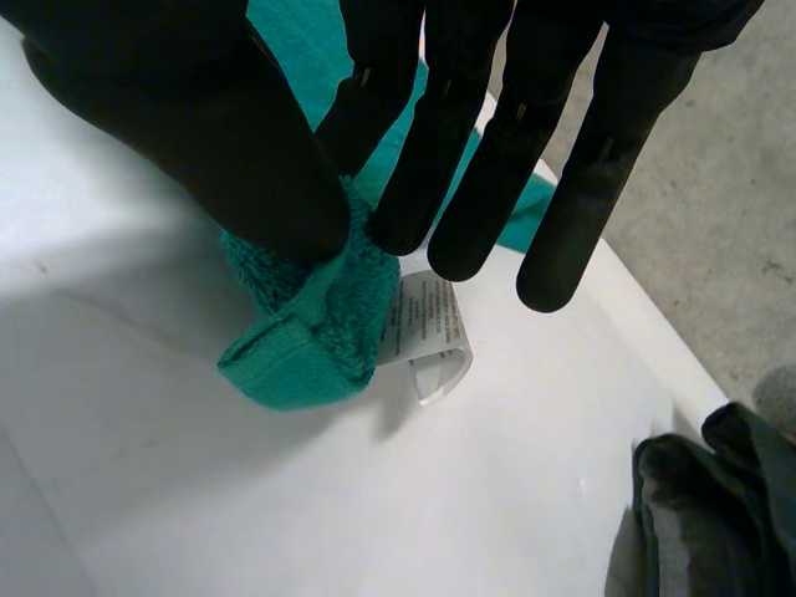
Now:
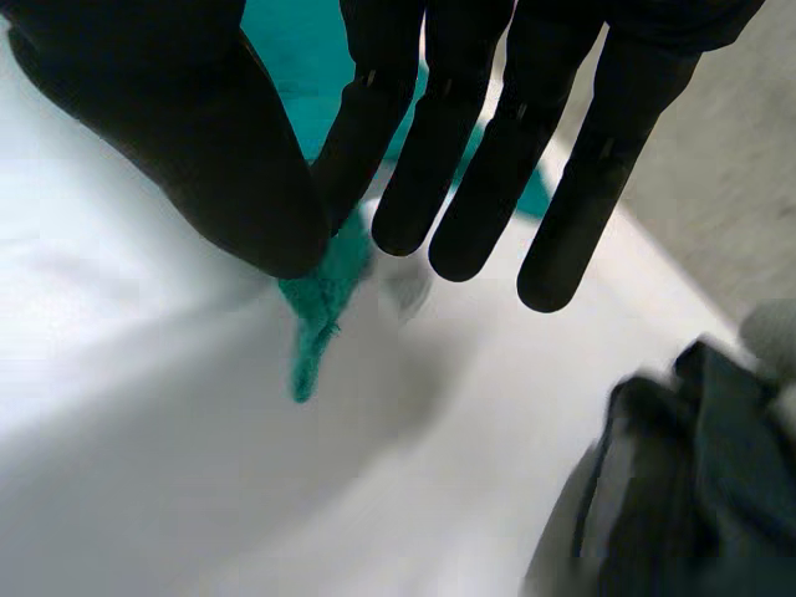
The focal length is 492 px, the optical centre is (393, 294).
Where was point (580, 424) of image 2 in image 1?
[609, 479]
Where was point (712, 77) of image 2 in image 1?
[710, 133]
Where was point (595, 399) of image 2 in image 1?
[617, 451]
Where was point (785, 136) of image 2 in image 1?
[774, 195]
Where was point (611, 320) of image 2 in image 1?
[617, 365]
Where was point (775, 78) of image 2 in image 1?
[768, 141]
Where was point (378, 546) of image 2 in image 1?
out of view
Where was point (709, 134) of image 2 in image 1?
[704, 187]
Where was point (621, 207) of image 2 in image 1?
[614, 248]
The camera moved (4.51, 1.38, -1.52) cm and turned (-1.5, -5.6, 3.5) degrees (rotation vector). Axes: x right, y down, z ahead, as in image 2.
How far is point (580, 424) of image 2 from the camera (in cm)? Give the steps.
Same point in image 1: (609, 479)
Lens distortion: small
With the camera's turn undone = (609, 479) rotated by (1.5, 5.6, -3.5) degrees = (678, 458)
Shift in x = 678 − 580 = 98 px
Pixels from centre = 678 − 393 = 285 px
Depth = (focal length × move right − pixels from centre × move ahead) ÷ shift = (492 × 4.51 − 285 × (-1.52)) ÷ 98 = (2218.92 − (-433.2)) ÷ 98 = 2652.12 ÷ 98 = 27.1 cm
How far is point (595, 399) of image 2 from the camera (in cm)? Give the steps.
Same point in image 1: (617, 451)
Lens distortion: small
With the camera's turn undone = (617, 451) rotated by (1.5, 5.6, -3.5) degrees = (685, 429)
Shift in x = 685 − 595 = 90 px
Pixels from centre = 685 − 393 = 292 px
Depth = (focal length × move right − pixels from centre × move ahead) ÷ shift = (492 × 4.51 − 292 × (-1.52)) ÷ 90 = (2218.92 − (-443.84)) ÷ 90 = 2662.76 ÷ 90 = 29.6 cm
